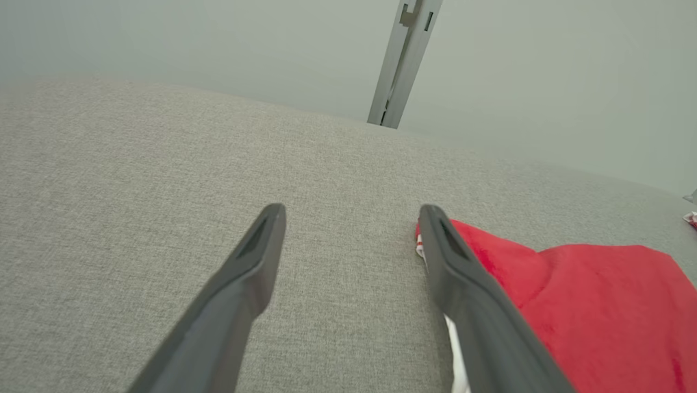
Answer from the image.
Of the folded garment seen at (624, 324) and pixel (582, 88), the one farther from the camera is pixel (582, 88).
